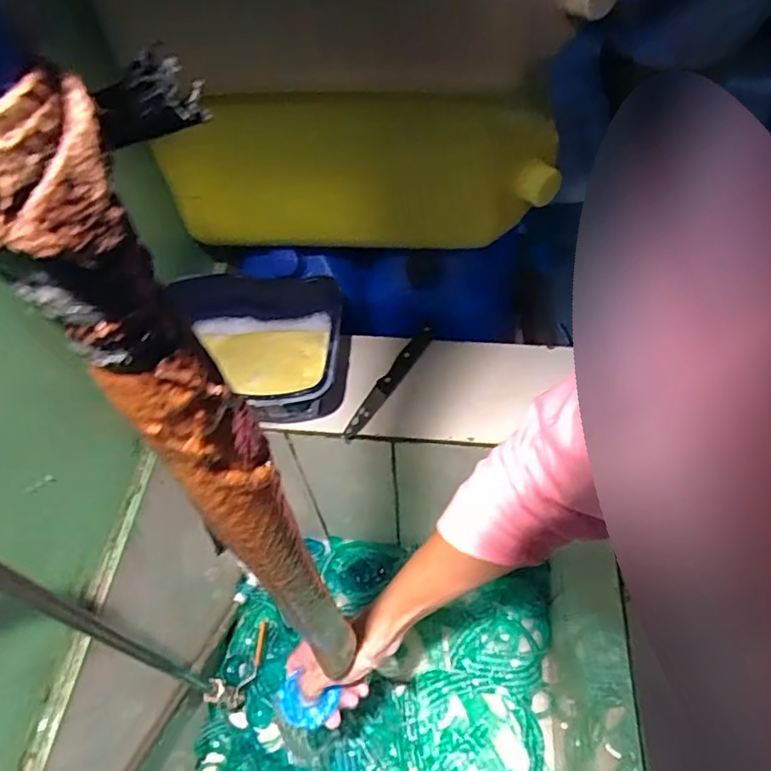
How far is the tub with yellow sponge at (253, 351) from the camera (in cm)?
61.7
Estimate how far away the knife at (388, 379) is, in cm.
64.0
